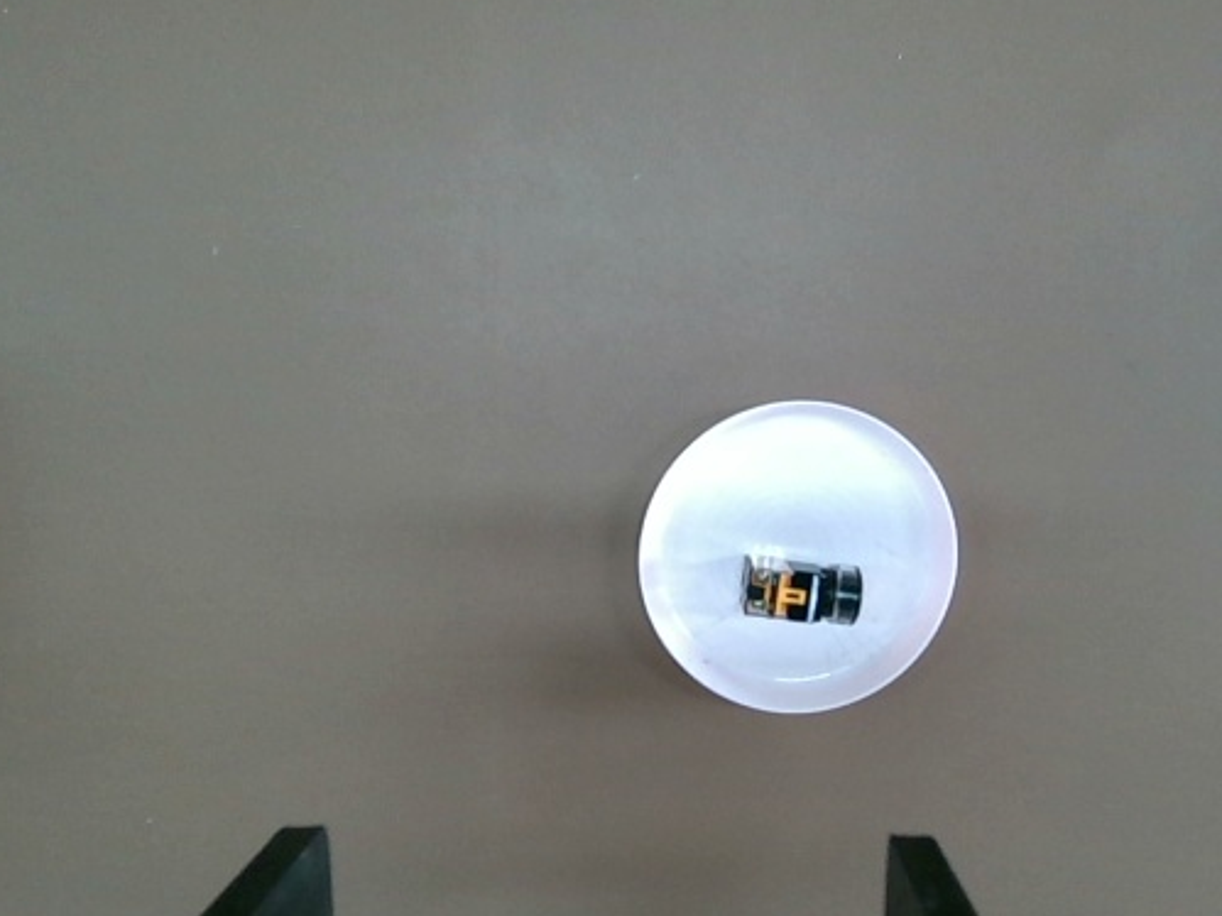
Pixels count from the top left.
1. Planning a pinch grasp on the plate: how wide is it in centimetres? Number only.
18.6
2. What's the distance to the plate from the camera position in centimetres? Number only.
56.1
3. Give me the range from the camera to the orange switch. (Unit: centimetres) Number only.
53.6
